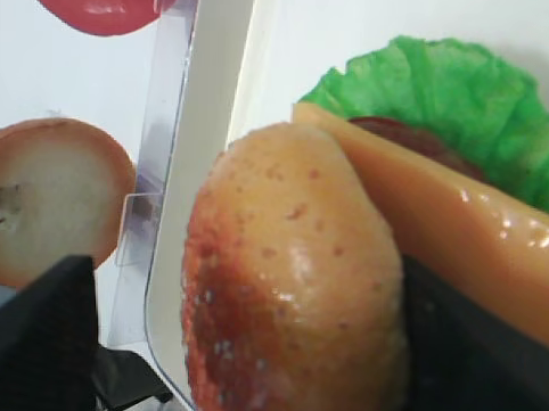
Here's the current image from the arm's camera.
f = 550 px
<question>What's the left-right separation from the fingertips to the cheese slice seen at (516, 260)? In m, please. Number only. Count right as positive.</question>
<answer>0.056</answer>
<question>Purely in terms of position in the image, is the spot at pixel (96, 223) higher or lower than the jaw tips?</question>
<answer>higher</answer>
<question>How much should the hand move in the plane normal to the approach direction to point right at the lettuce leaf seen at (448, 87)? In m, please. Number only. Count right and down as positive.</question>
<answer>(0.060, -0.034)</answer>
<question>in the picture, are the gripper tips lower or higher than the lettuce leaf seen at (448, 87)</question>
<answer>lower</answer>
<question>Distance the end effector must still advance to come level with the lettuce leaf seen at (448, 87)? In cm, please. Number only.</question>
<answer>5.0</answer>
